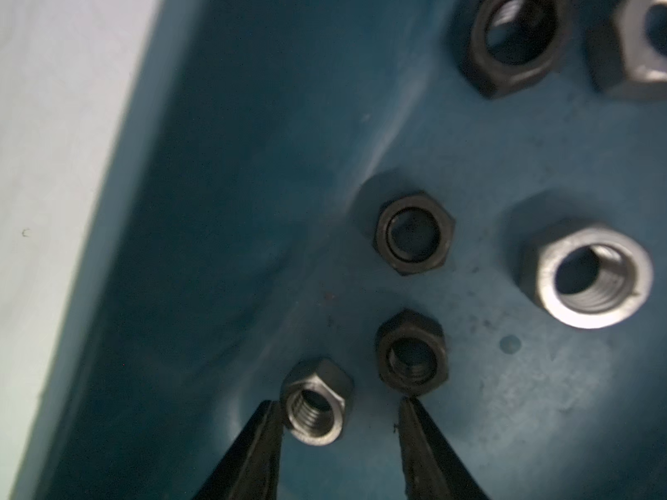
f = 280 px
**Question:** Relative to the gripper, how far over to the left or right is the small black nut @ x=503, y=68 (millimetres)? A rough figure will do. Answer in a sentence.
**Answer:** The arm's lateral step to align the jaws with the small black nut @ x=503, y=68 is 39 mm to the right.

**Question:** Is the small black nut @ x=503, y=68 still farther away than 26 mm along the line the tool tip is pointing? Return a boolean.
**Answer:** False

**Question:** Estimate the camera's range to the shiny silver hex nut @ x=634, y=71. Use millimetres. A rough figure will do. Answer in a sentence.
**Answer:** The photo places the shiny silver hex nut @ x=634, y=71 at a depth of 60 mm.

**Question:** quick check: the shiny silver hex nut @ x=634, y=71 left or right of the tool tip
Answer in a sentence.
**Answer:** The shiny silver hex nut @ x=634, y=71 lies to the gripper's right.

